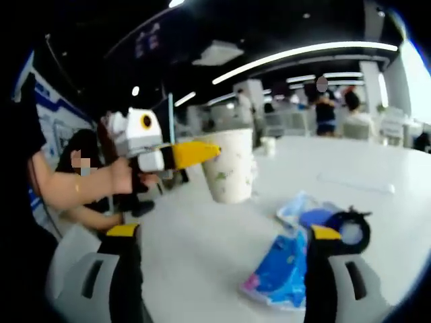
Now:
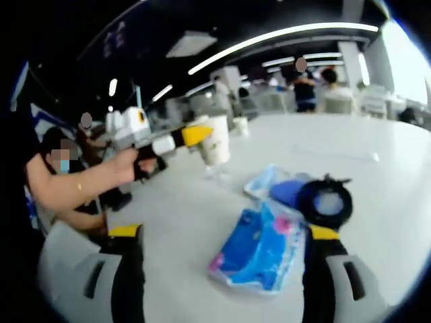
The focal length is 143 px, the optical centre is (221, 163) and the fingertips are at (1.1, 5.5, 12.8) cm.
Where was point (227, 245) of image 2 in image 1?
[261, 267]
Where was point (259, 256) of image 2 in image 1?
[293, 278]
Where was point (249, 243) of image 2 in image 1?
[283, 266]
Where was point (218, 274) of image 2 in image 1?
[255, 295]
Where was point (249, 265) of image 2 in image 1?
[284, 286]
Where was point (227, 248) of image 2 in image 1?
[261, 270]
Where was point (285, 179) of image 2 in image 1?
[314, 207]
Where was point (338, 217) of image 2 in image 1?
[357, 246]
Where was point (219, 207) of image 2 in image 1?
[250, 229]
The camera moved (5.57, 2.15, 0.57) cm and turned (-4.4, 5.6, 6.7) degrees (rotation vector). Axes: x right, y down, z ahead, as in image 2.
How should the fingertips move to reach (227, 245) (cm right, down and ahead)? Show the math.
In image 1: (261, 267)
Lens distortion: too large to triangulate
Depth by eye ≈ 19.5 cm
Right of the camera ≈ 0.9 cm
Down from the camera ≈ 12.6 cm
From the fingertips = (right, down, depth) - fingertips = (0.9, 12.6, 19.5) - (1.1, 5.5, 12.8) = (-0.2, 7.1, 6.7) cm
Between the fingers? no
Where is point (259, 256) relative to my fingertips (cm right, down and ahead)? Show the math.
In image 1: (293, 278)
Lens distortion: too large to triangulate
Depth by eye ≈ 14.9 cm
Right of the camera ≈ 4.8 cm
Down from the camera ≈ 11.7 cm
From the fingertips = (right, down, depth) - fingertips = (4.8, 11.7, 14.9) - (1.1, 5.5, 12.8) = (3.7, 6.2, 2.1) cm
Between the fingers? no
